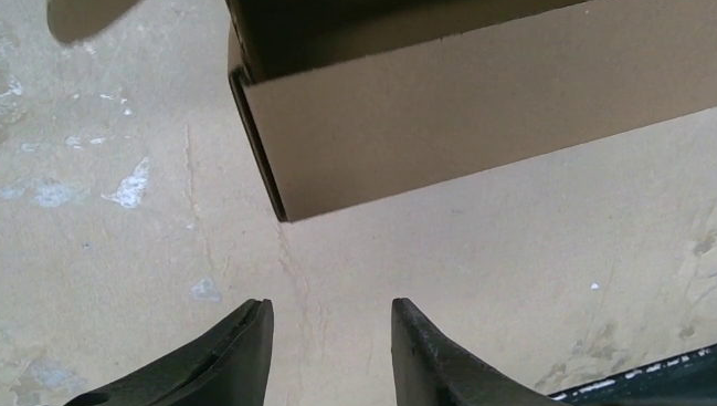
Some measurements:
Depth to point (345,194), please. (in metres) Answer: 0.156 metres
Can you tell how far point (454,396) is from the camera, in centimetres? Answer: 7.2 centimetres
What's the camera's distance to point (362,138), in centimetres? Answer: 14.7 centimetres
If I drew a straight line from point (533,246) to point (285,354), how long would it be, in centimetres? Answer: 17.1 centimetres
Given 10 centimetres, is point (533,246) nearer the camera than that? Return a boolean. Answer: False
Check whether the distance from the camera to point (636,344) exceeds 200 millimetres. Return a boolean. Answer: True
